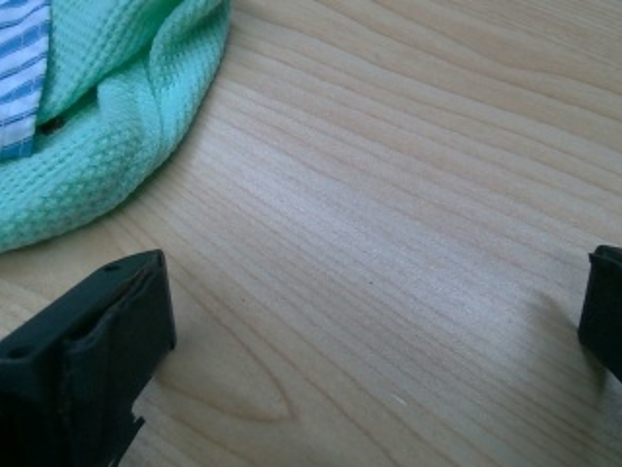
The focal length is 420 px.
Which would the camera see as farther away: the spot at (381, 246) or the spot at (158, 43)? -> Farther: the spot at (158, 43)
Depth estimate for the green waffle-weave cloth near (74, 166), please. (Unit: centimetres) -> I'd estimate 10.7 centimeters.
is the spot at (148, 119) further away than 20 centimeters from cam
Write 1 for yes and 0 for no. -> 0
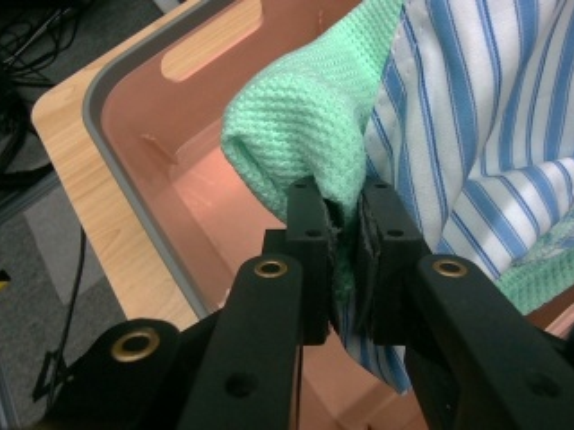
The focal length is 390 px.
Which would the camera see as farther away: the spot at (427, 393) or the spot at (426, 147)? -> Farther: the spot at (426, 147)
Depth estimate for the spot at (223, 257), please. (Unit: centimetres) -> I'd estimate 27.1 centimeters.
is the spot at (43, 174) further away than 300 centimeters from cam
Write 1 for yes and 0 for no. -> 0
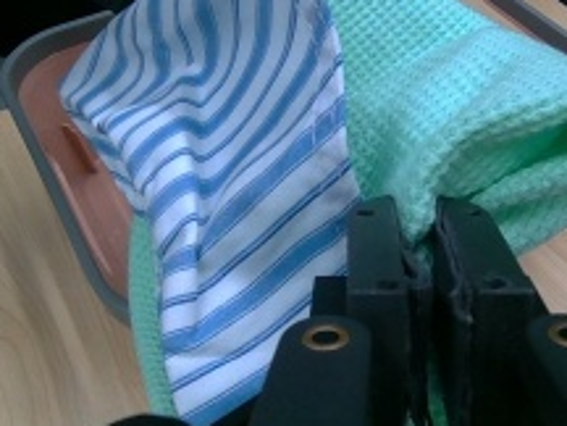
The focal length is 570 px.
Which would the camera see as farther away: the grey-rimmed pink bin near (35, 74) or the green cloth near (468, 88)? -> Farther: the grey-rimmed pink bin
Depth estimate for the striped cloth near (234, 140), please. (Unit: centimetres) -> I'd estimate 13.3 centimeters.
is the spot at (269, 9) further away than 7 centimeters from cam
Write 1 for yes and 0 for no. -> 1
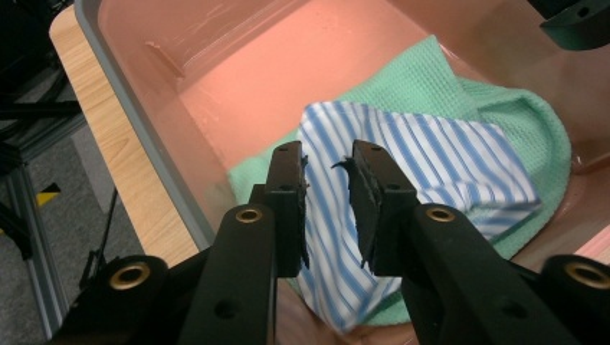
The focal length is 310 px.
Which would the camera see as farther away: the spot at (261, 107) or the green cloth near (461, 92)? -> Farther: the spot at (261, 107)
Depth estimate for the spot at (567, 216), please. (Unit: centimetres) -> I'd estimate 16.3 centimeters.
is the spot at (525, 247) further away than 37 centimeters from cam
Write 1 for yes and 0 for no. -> 0
